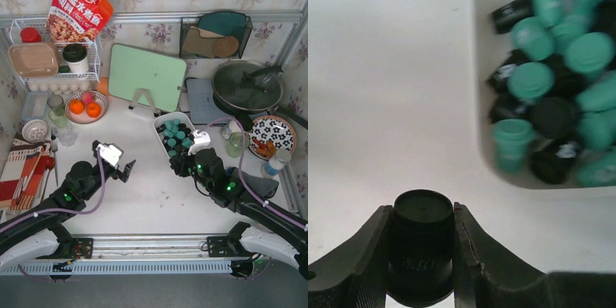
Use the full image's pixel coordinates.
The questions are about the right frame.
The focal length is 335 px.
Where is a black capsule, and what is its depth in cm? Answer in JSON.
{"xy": [422, 240], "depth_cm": 12.4}
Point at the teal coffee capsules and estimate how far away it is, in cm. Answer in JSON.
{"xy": [535, 39], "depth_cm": 30.5}
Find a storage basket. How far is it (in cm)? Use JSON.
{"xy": [573, 194], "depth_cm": 23.8}
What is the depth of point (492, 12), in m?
0.35
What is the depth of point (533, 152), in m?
0.29
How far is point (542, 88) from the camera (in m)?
0.29
